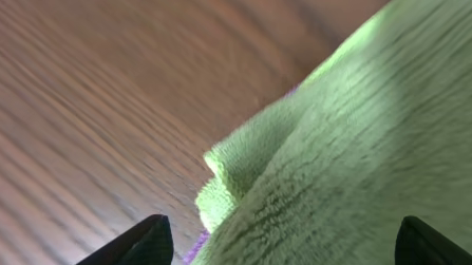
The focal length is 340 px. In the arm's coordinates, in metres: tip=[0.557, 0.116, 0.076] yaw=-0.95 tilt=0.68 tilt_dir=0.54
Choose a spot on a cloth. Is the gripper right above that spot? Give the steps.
Cloth: at (439, 128)
Where the gripper would land: (269, 217)
Offset right in the image ~ 0.089 m
Offset up in the image ~ 0.046 m
Image right, in the arm's axes = (cos(yaw), sin(yaw)) = (cos(-0.95), sin(-0.95)) = (0.582, -0.813)
Image up, in the arm's axes = (-sin(yaw), cos(yaw)) = (0.813, 0.582)
Move = offset right * image right + offset up * image up = 0.089 * (0.582, -0.813) + 0.046 * (0.813, 0.582) = (0.089, -0.046) m
Target = tip + move = (0.557, 0.116) + (0.089, -0.046) = (0.646, 0.070) m
Distance to move = sqrt(0.089**2 + (-0.046)**2) = 0.100 m
Lined up (within 0.02 m)? 0.100 >= 0.02, so no
